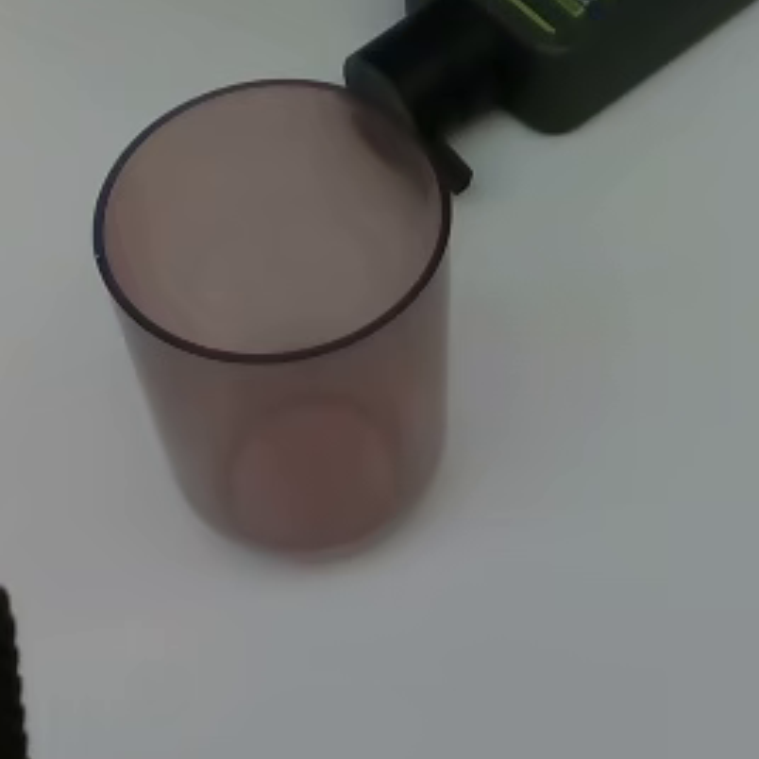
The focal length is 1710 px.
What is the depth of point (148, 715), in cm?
37.1
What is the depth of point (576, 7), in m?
0.448
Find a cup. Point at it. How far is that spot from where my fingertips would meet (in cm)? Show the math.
Where the fingertips would meet: at (549, 632), depth: about 12.4 cm
Cup: at (276, 312), depth: about 39.1 cm
Ahead = object depth - fingertip depth = 39.1 - 12.4 = 26.7 cm
Right of the fingertips: about -5.5 cm
Down from the fingertips: about -0.8 cm
Total distance = sqrt(ahead^2 + right^2 + down^2) = sqrt(26.7^2 + (-5.5)^2 + (-0.8)^2) = 27.3 cm
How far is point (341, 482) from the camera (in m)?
0.362
